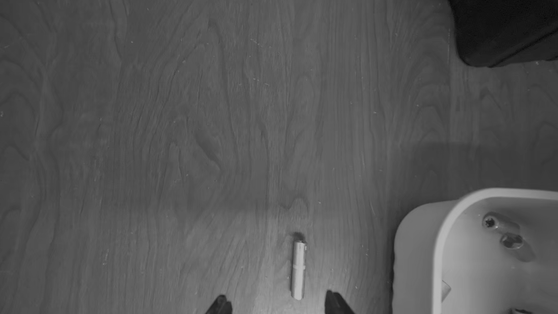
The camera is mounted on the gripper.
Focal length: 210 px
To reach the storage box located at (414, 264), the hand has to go right.
